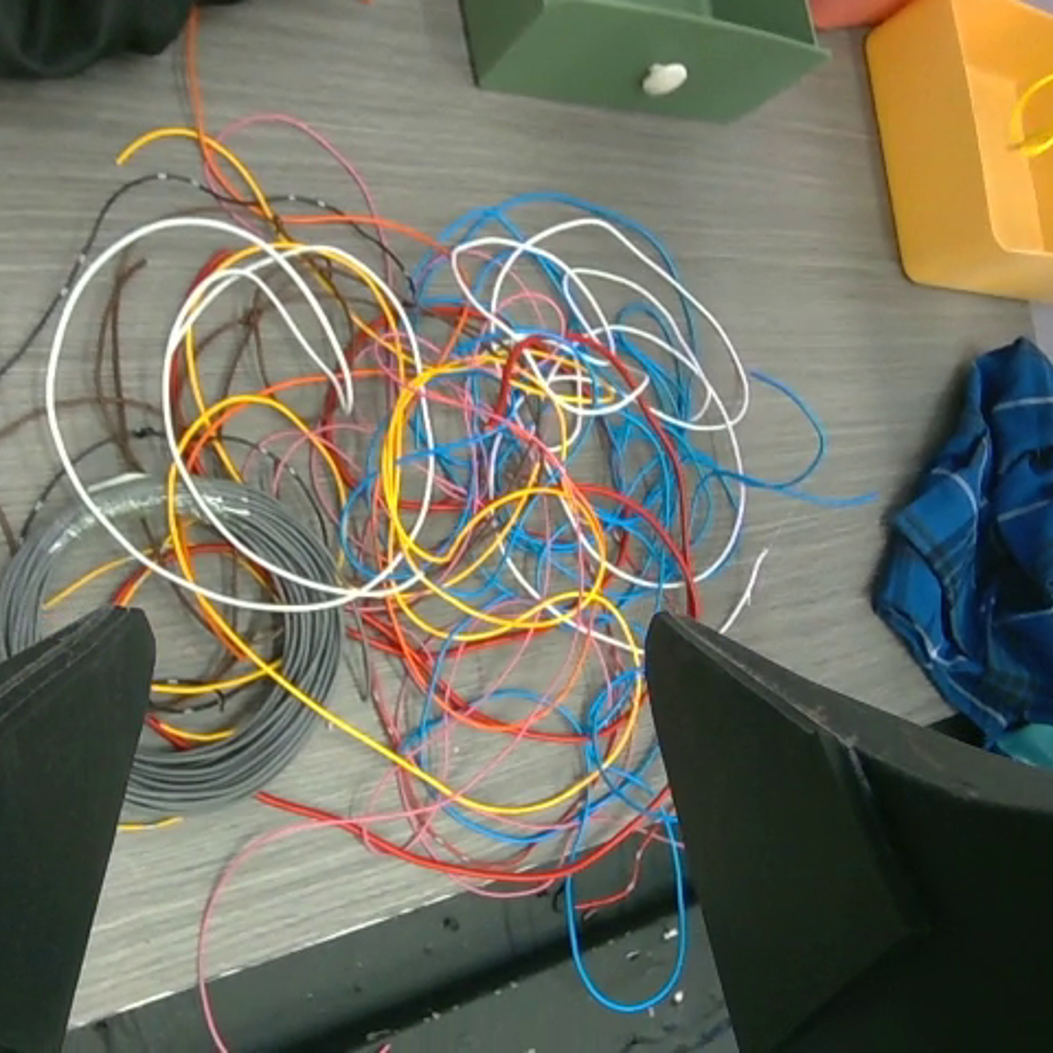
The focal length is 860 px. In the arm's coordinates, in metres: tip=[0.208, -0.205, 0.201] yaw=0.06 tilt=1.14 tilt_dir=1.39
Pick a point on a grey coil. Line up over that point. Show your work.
Grey coil: at (218, 773)
Spot straight below the gripper: (158, 673)
Offset right in the image ~ 0.020 m
Offset up in the image ~ -0.035 m
Image right, in the arm's axes = (cos(yaw), sin(yaw)) = (cos(0.06), sin(0.06)) = (0.998, 0.060)
Image up, in the arm's axes = (-sin(yaw), cos(yaw)) = (-0.060, 0.998)
Move = offset right * image right + offset up * image up = 0.020 * (0.998, 0.060) + (-0.035) * (-0.060, 0.998) = (0.022, -0.034) m
New position = tip + move = (0.208, -0.205) + (0.022, -0.034) = (0.230, -0.239) m
Distance to move = sqrt(0.022**2 + (-0.034)**2) = 0.040 m
Lined up already (within 0.02 m)? 0.040 >= 0.02, so no
